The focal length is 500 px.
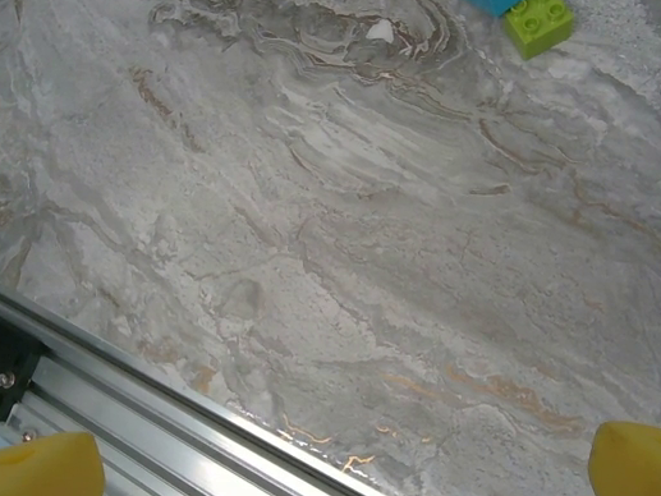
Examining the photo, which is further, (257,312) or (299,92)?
(299,92)

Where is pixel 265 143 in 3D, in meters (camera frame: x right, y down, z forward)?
(-0.049, -0.078, 0.379)

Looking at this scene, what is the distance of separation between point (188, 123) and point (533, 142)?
0.868ft

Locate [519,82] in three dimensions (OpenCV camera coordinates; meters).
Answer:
(0.123, -0.107, 0.323)

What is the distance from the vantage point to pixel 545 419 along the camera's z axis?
27.0 cm

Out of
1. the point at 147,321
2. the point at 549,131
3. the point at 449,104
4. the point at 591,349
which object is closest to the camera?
the point at 591,349

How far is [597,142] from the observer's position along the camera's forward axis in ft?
0.973

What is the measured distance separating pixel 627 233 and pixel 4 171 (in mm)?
518

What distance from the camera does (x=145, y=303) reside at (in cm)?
38.2

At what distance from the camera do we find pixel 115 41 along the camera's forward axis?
0.464 m

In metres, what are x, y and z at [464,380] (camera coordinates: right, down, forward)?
(0.079, 0.078, 0.290)

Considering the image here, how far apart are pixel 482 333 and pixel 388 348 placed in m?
0.058

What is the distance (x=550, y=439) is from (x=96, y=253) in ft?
1.175

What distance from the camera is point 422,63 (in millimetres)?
350

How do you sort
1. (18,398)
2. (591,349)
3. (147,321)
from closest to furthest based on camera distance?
(591,349) → (147,321) → (18,398)

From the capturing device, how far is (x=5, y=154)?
18.89 inches

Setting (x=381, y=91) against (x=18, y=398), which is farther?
(x=18, y=398)

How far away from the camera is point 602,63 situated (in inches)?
12.09

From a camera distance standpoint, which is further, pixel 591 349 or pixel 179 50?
pixel 179 50

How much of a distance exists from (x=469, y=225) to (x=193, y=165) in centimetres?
21.9

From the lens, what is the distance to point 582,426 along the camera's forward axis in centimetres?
26.3

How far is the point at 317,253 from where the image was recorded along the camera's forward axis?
0.343 m

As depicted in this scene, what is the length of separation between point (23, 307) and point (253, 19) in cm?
31.0
